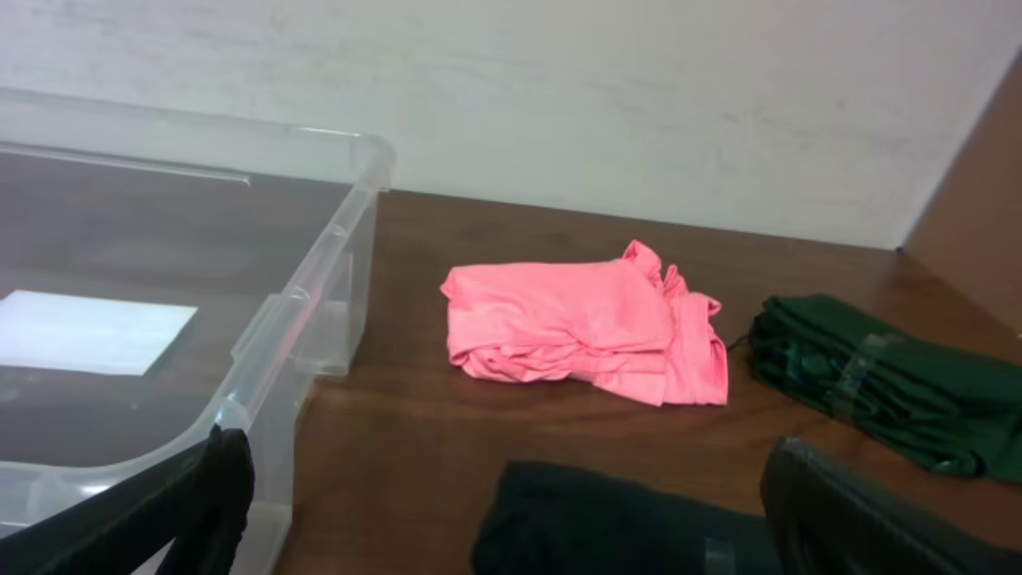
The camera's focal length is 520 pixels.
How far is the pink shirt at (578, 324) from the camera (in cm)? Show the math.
True size ≈ 18.9 cm
Edges: (447, 328), (709, 321)
Size in pixels = √((709 − 447)² + (328 − 321)²) = 262 px
Distance = focal length × true size / size in pixels = 520 × 18.9 / 262 = 37.5 cm
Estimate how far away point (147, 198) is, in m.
0.351
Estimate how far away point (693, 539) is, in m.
0.240
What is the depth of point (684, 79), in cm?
54.9
